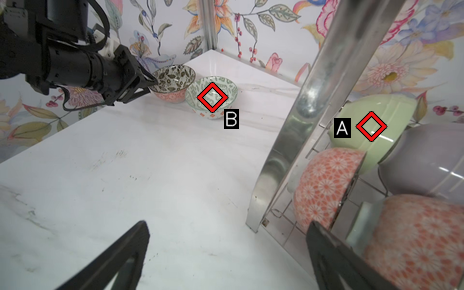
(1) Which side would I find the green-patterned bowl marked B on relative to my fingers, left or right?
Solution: left
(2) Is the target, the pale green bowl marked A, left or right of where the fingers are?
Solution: right
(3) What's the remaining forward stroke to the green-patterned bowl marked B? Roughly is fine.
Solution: 14 in
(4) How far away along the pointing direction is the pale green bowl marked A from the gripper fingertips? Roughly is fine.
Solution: 5 in
